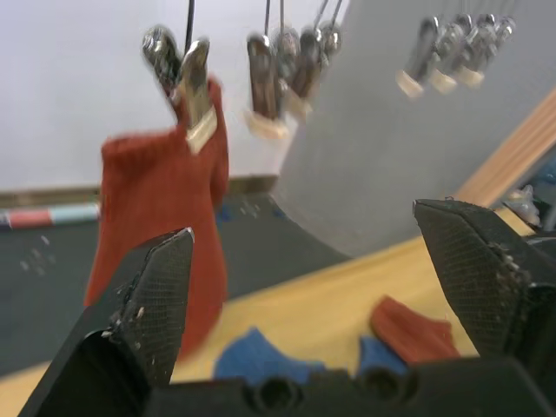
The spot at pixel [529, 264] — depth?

2.5 in

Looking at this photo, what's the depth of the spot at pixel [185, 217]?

7.8 in

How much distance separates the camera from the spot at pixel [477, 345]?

2.9 in

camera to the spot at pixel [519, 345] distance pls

2.5 in

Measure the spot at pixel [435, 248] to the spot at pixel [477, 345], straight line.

1.1 in

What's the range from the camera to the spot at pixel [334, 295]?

13.8 in

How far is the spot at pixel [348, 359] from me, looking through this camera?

12.0 in

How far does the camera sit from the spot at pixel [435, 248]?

3.7 in

